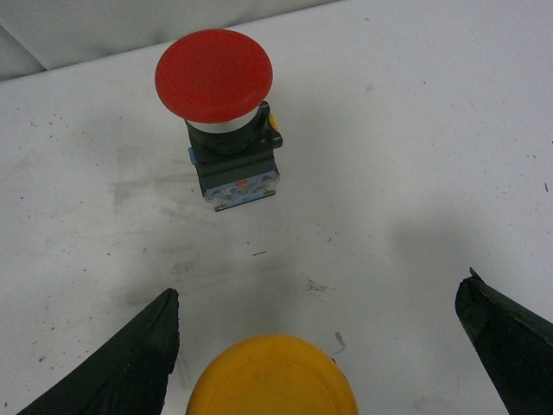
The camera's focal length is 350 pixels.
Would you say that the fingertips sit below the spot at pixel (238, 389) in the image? No.
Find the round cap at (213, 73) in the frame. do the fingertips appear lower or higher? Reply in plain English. In the frame, the fingertips appear lower than the round cap at (213, 73).
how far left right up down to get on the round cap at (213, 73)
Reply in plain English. I'd say 2.8 cm to the left and 5.3 cm up.
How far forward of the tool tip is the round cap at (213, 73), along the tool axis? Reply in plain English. 4.2 cm in the pointing direction.
